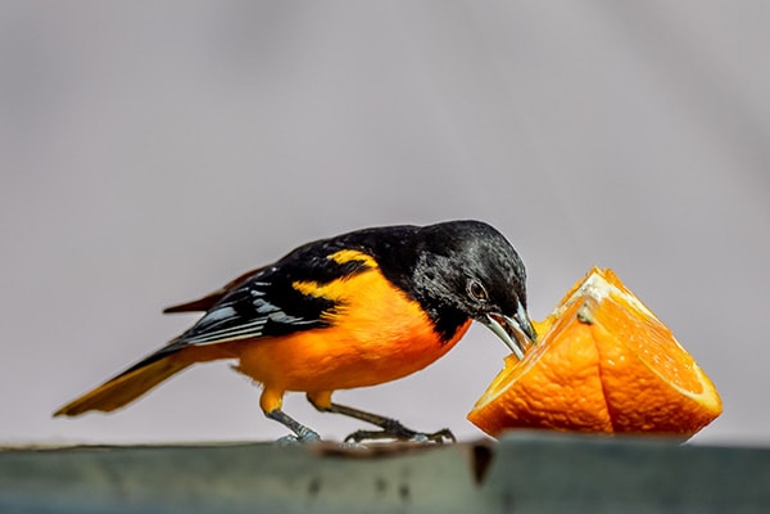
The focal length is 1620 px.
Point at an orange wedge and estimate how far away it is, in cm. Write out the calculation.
Position in the image: (599, 370)
Edge pixels: (489, 386), (700, 368)
Size in pixels = sqrt((700 - 489)^2 + (386 - 368)^2) = 212 px
Physical size: about 6.0 cm
Distance from the camera = focal length * physical size / size in pixels = 1620 * 6.0 / 212 = 45.8 cm
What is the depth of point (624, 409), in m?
0.458
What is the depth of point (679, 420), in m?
0.466
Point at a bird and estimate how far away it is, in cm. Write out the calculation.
Position in the image: (347, 320)
Edge pixels: (54, 413), (524, 274)
Size in pixels = sqrt((524 - 54)^2 + (413 - 274)^2) = 490 px
Physical size: about 19.0 cm
Distance from the camera = focal length * physical size / size in pixels = 1620 * 19.0 / 490 = 62.8 cm
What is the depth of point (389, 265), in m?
0.635
